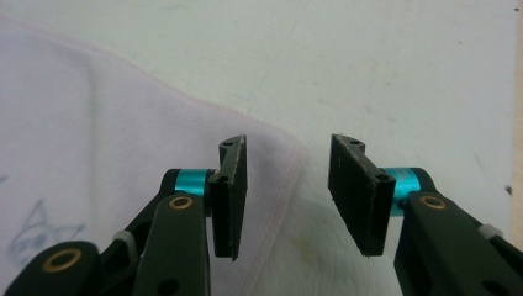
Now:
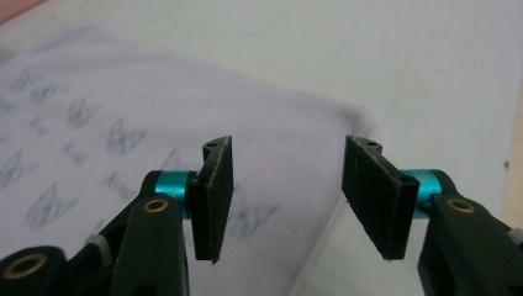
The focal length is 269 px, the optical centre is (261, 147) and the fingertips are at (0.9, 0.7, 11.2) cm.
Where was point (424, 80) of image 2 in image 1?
[402, 70]
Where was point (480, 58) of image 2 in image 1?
[467, 36]
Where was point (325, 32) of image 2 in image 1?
[275, 4]
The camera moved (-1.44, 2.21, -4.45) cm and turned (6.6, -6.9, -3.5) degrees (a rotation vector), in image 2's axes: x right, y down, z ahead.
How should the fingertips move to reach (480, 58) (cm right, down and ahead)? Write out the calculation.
Match in image 1: (467, 36)
Lens distortion: small
Without the rotation = (467, 36) rotated by (-6.6, 6.9, 3.5) degrees = (520, 75)
Shift in x = 520 - 480 = 40 px
Pixels from centre = 520 - 261 = 259 px
Depth = (focal length * move right - pixels from centre * move ahead) / shift = (269 * (-1.44) - 259 * (-4.45)) / 40 = (-387.36 - (-1152.55)) / 40 = 765.19 / 40 = 19.1 cm
Right of the camera ~ 15.7 cm
Down from the camera ~ -6.4 cm
From the fingertips = (right, down, depth) - fingertips = (15.7, -6.4, 19.1) - (0.9, 0.7, 11.2) = (14.8, -7.1, 7.9) cm
Is that point where the fingertips would close? no
